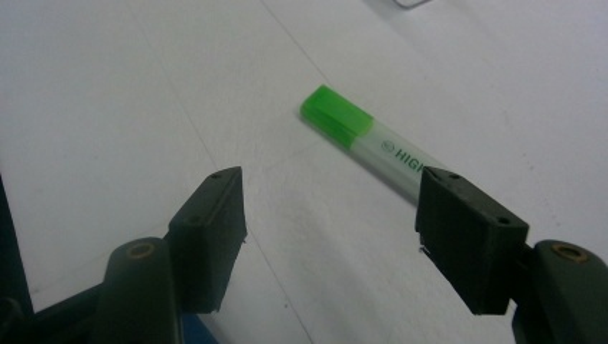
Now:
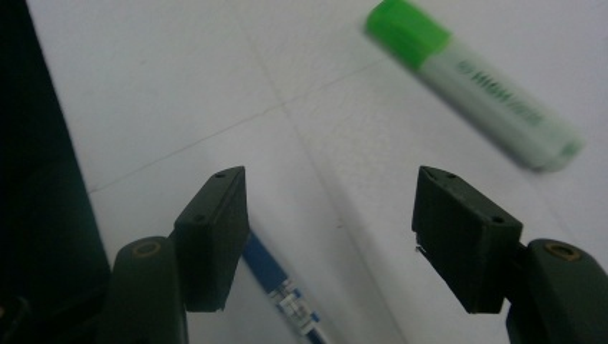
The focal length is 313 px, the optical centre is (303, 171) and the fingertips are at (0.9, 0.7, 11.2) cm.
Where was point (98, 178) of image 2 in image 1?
[41, 278]
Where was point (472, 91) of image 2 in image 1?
[397, 166]
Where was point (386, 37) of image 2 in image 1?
[320, 123]
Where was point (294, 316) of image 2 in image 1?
out of view
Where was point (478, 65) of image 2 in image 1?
[398, 143]
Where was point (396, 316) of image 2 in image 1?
out of view
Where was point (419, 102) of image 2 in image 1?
[354, 178]
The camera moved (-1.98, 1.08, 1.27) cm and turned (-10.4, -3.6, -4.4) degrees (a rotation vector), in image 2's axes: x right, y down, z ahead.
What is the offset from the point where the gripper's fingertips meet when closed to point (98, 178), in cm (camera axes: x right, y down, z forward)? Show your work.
In image 1: (41, 278)
Lens distortion: small
Corrected for the turn = (41, 278) rotated by (10.4, 3.6, 4.4) degrees = (77, 196)
Shift in x = 77 - 98 = -21 px
Pixels from centre = 77 - 303 = -226 px
Depth = (focal length * move right - pixels from centre * move ahead) / shift = (313 * (-1.98) - (-226) * 1.27) / (-21) = (-619.74 - (-287.02)) / (-21) = -332.72 / (-21) = 15.8 cm
Right of the camera = (x - centre x) * depth / focal length = (98 - 303) * 15.8 / 313 = -10.3 cm
Down from the camera = (y - centre y) * depth / focal length = (178 - 171) * 15.8 / 313 = 0.4 cm
From the fingertips = (right, down, depth) - fingertips = (-10.3, 0.4, 15.8) - (0.9, 0.7, 11.2) = (-11.2, -0.3, 4.6) cm
Between the fingers? no
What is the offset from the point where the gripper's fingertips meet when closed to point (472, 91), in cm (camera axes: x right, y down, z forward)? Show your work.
In image 1: (397, 166)
Lens distortion: small
Corrected for the turn = (397, 166) rotated by (10.4, 3.6, 4.4) degrees = (423, 116)
Shift in x = 423 - 472 = -49 px
Pixels from centre = 423 - 303 = 120 px
Depth = (focal length * move right - pixels from centre * move ahead) / shift = (313 * (-1.98) - 120 * 1.27) / (-49) = (-619.74 - 152.4) / (-49) = -772.14 / (-49) = 15.8 cm
Right of the camera = (x - centre x) * depth / focal length = (472 - 303) * 15.8 / 313 = 8.5 cm
Down from the camera = (y - centre y) * depth / focal length = (91 - 171) * 15.8 / 313 = -4.0 cm
From the fingertips = (right, down, depth) - fingertips = (8.5, -4.0, 15.8) - (0.9, 0.7, 11.2) = (7.6, -4.7, 4.6) cm
Between the fingers? no
